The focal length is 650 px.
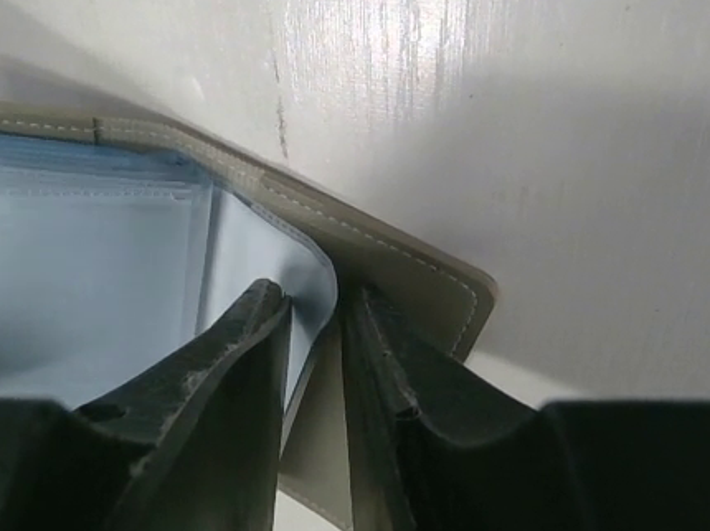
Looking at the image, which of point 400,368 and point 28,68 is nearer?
point 400,368

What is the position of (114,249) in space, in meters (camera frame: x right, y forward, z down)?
(-0.058, 0.155, -0.004)

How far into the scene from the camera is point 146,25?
14.0 centimetres

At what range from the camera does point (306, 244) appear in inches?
5.84

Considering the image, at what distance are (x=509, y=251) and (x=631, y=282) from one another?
23 millimetres

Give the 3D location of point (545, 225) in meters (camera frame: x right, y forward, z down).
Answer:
(0.036, 0.125, -0.008)

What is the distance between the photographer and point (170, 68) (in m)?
0.143

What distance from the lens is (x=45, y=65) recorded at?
0.160 metres

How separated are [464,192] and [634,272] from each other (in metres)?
0.035

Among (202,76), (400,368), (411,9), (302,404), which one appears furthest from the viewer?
(302,404)

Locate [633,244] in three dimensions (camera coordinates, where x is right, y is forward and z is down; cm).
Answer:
(5.0, 11.9, -0.4)

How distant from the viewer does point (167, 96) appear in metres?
0.148

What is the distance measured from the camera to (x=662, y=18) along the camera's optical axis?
97 mm

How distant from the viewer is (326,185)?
0.143 m

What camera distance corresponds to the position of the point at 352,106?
128 millimetres

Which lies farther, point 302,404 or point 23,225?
point 302,404

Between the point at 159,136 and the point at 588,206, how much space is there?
0.097 meters

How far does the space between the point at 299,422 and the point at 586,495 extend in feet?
0.536

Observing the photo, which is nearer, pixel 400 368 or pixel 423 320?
pixel 400 368

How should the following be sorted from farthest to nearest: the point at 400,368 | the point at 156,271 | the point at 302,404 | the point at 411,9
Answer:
the point at 302,404 > the point at 156,271 > the point at 411,9 > the point at 400,368

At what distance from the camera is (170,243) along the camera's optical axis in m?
0.157

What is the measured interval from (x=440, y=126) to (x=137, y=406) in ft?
0.250

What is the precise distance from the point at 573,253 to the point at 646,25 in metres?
0.044
